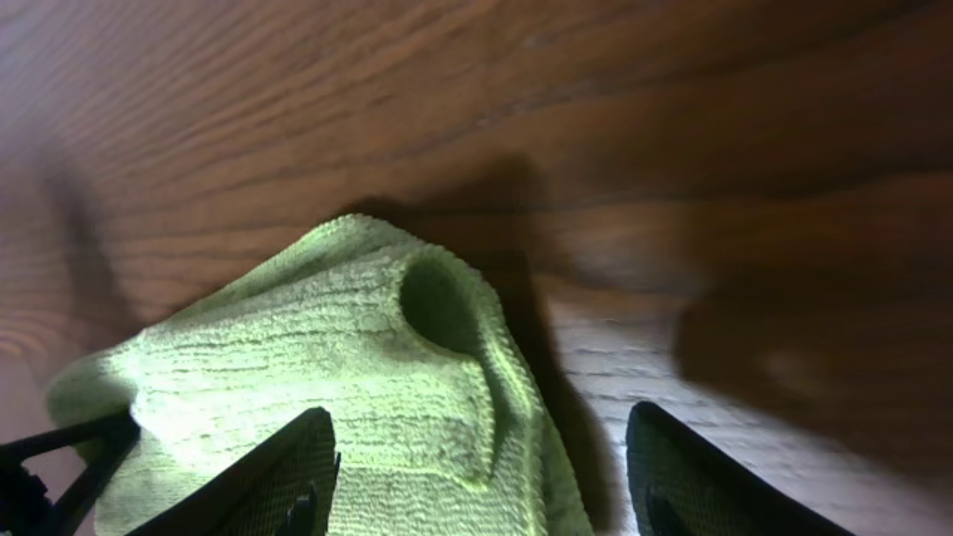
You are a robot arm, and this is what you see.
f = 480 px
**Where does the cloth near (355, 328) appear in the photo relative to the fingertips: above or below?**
above

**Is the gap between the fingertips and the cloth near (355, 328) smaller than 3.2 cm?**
no

